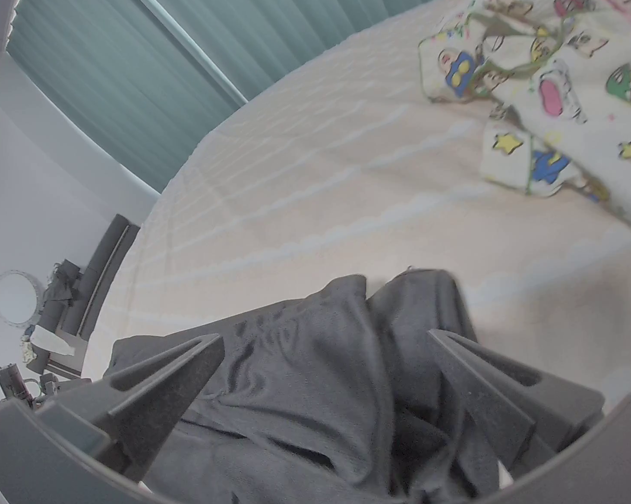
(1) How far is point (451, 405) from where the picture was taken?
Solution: Approximately 89 millimetres.
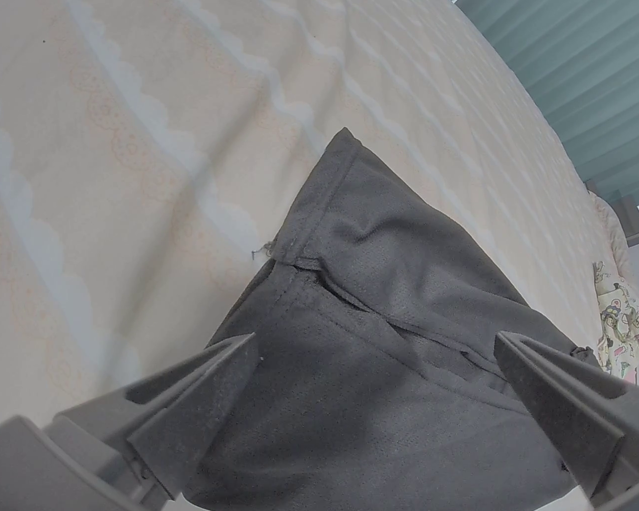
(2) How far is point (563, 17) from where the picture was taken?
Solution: Approximately 559 millimetres.
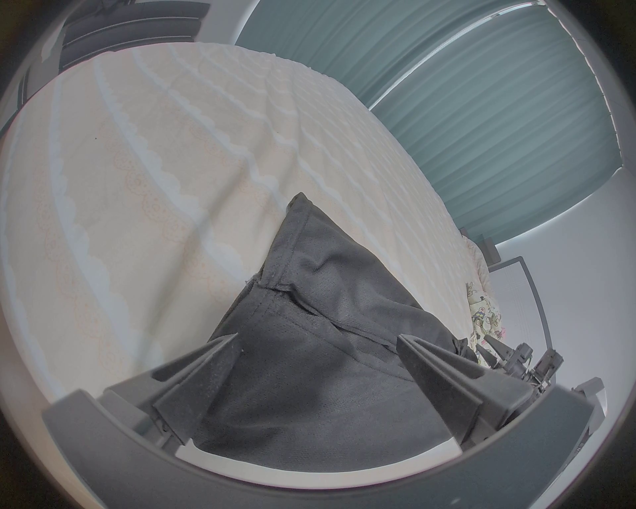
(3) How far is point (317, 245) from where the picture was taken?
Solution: Approximately 150 millimetres.
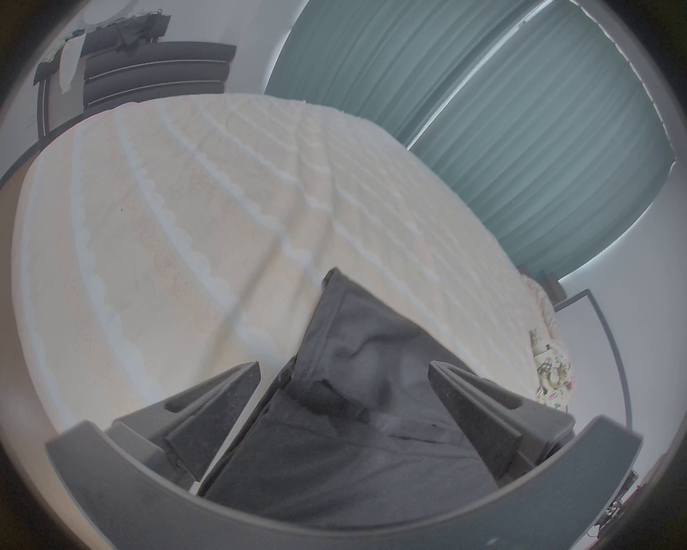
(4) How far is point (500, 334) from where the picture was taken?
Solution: Approximately 331 millimetres.
